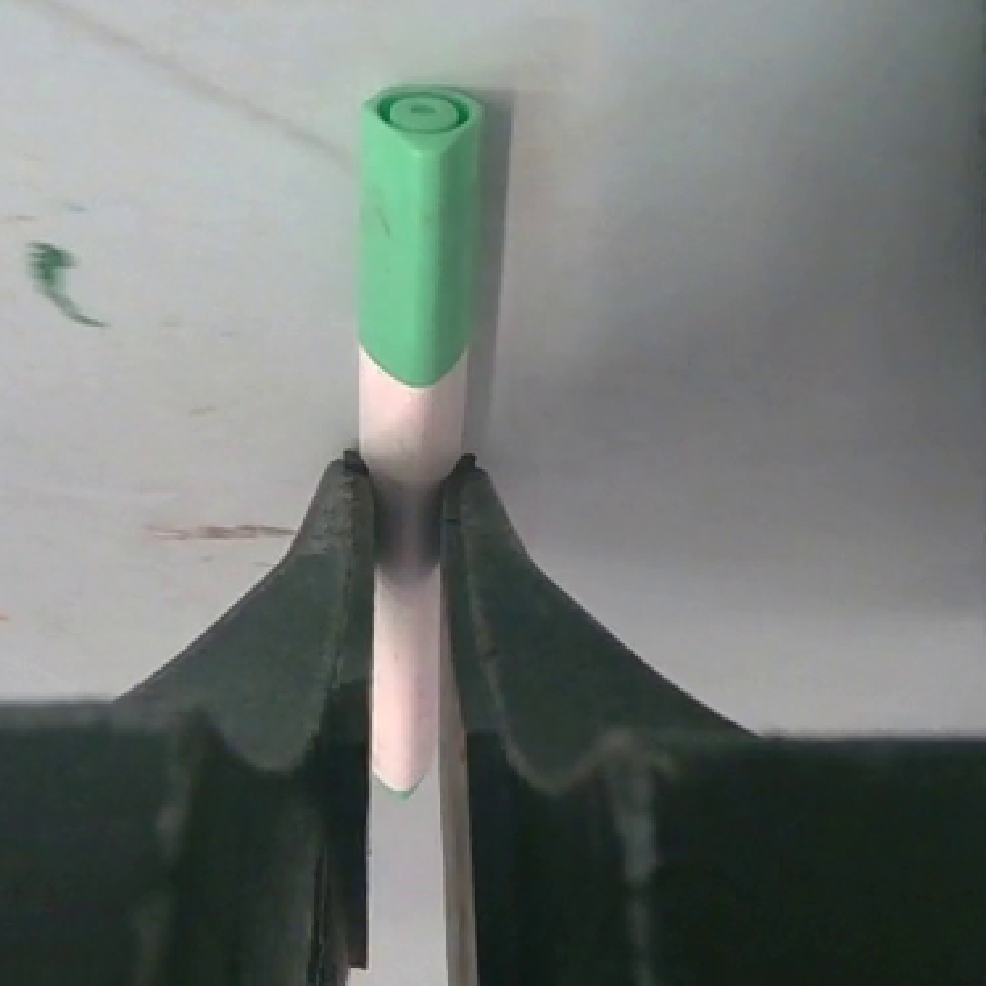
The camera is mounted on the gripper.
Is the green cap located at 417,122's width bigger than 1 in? No
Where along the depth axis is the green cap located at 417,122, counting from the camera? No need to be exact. About 11 cm
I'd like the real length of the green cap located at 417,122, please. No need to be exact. About 3 cm
